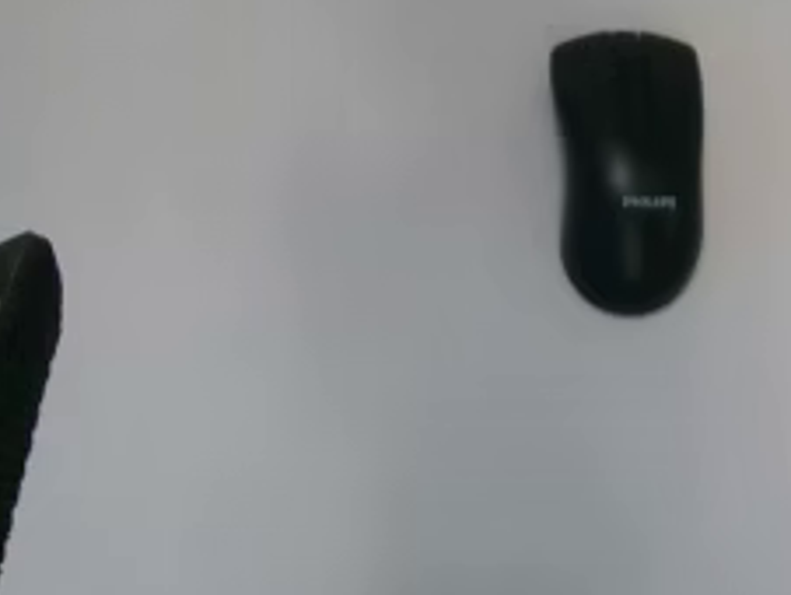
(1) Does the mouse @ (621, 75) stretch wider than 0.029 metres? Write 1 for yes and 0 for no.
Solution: 1
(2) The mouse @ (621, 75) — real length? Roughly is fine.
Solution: Looks like 0.11 metres.
